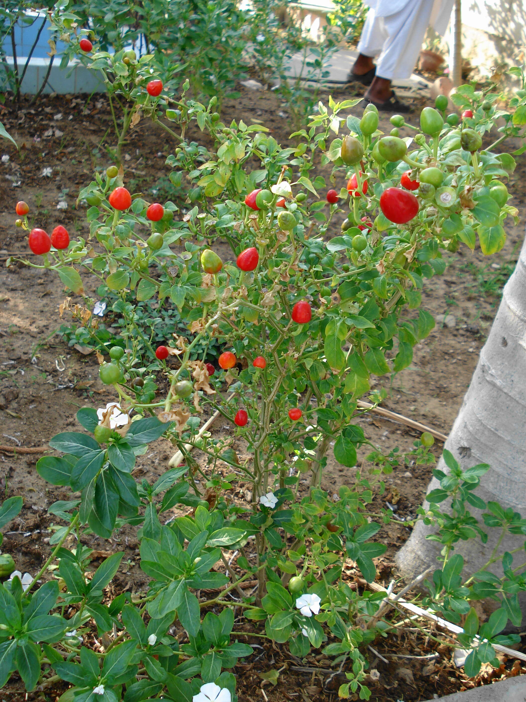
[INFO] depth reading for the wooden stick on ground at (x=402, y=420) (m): 1.90
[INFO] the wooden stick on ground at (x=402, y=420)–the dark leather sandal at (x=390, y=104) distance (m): 2.28
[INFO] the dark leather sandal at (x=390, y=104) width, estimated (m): 0.10
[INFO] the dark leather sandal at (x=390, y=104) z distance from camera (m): 3.74
